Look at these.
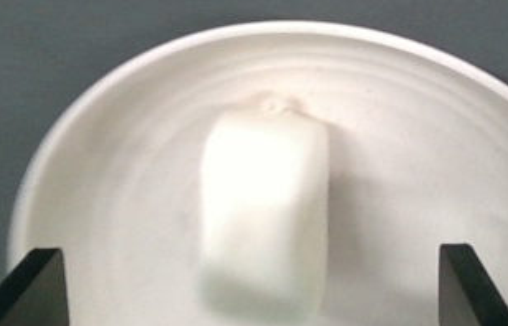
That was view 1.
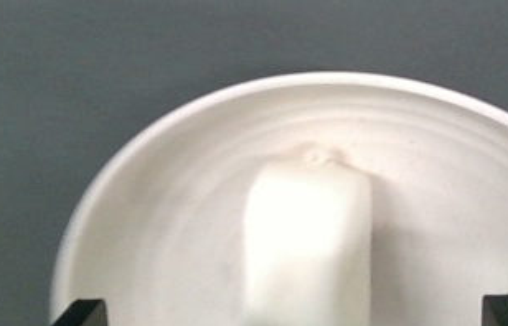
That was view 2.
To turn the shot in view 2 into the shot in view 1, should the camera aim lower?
Yes
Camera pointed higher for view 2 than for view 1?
Yes
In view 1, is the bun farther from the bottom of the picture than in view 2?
Yes
